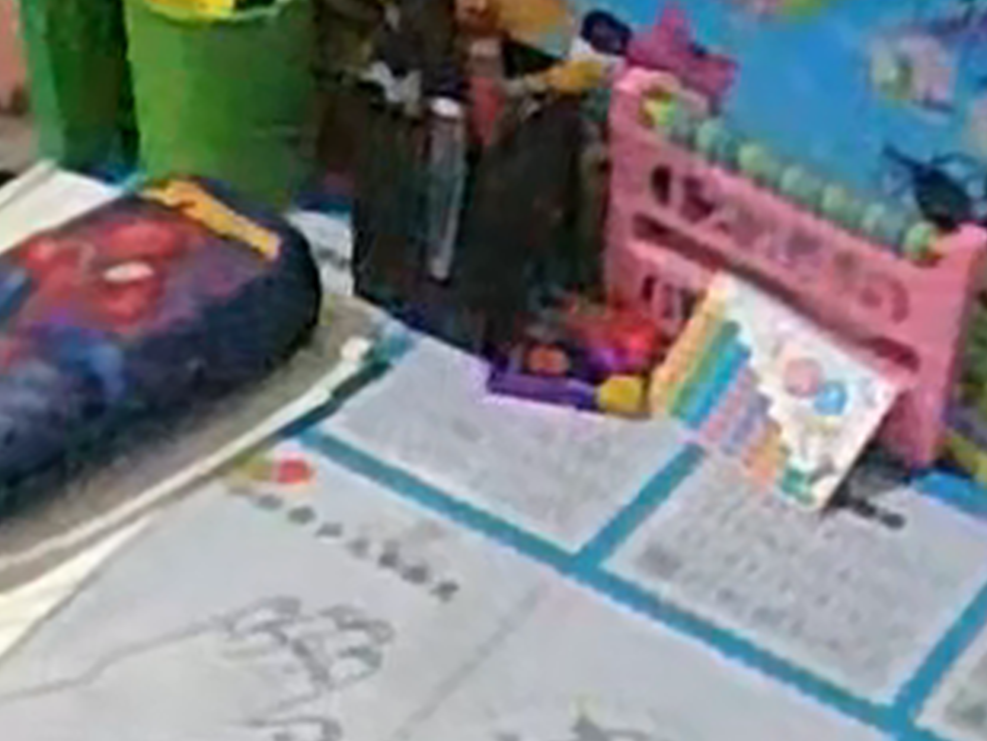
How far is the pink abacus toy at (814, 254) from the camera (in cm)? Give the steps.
Edge pixels: (606, 185), (960, 358)
True size ≈ 15.9 cm
Apparent size = √((960 − 606)² + (358 − 185)²) = 394 px
Focal length ≈ 2370 px
Distance from the camera = focal length × true size ÷ apparent size = 2370 × 15.9 ÷ 394 = 95.6 cm
